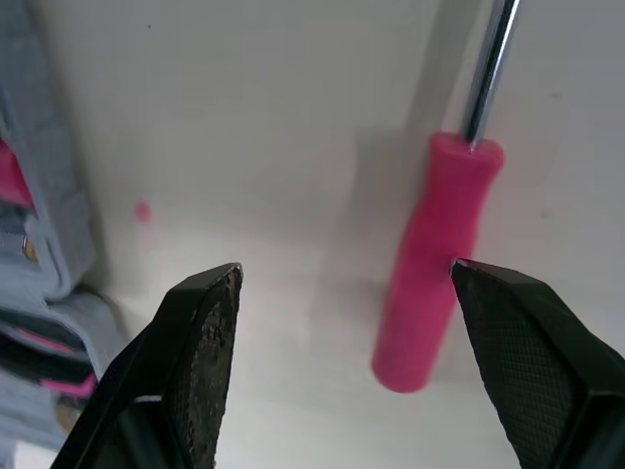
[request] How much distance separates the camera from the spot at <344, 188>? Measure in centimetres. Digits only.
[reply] 11.3
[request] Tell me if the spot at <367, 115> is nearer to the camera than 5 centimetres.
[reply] nope
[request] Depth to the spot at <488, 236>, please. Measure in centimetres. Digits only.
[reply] 10.6
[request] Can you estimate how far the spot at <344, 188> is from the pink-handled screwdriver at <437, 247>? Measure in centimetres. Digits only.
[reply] 3.0
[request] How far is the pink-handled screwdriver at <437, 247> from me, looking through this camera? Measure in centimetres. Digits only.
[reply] 10.7
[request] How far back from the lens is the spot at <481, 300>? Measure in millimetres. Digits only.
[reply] 90
